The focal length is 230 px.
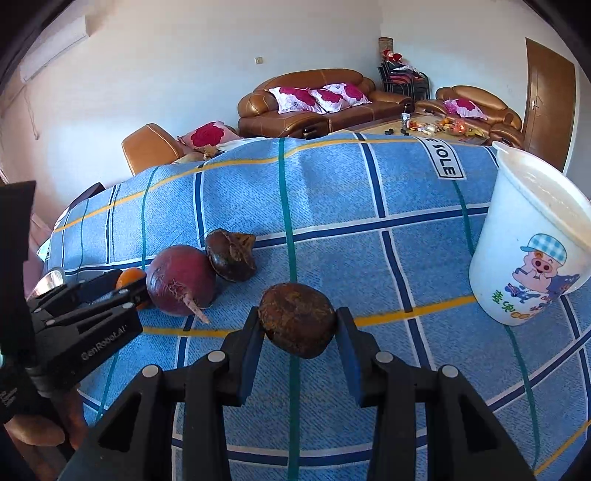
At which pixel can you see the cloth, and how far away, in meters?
(369, 222), 0.177 meters

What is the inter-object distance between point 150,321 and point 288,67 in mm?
3031

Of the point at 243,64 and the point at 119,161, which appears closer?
the point at 119,161

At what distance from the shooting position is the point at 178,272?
0.133 m

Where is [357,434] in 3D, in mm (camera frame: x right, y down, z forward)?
(31, 92, 87)

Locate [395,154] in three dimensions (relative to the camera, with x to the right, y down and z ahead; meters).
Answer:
(0.086, -0.088, 0.172)

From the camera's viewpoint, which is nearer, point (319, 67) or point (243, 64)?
point (243, 64)

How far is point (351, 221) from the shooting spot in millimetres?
178

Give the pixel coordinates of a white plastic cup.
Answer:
(532,237)

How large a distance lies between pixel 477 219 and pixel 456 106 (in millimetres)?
3102

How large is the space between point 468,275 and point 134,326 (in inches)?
9.21

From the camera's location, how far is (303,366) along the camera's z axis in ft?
0.396

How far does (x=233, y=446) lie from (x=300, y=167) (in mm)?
207

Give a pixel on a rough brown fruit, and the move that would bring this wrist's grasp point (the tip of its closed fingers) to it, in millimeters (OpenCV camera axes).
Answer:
(297,318), offset (-1, -7, -27)

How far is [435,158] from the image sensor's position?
6.65 inches

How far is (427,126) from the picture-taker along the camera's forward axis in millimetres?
1252

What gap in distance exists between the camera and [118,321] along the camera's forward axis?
0.090 m

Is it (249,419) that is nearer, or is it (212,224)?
(249,419)

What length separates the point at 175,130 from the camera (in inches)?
71.98

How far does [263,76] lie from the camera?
200.4 centimetres
